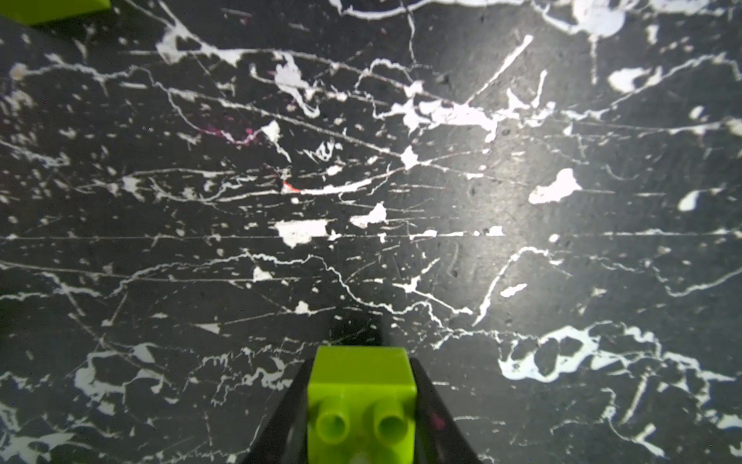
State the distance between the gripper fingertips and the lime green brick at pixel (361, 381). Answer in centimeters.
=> 2.0 cm
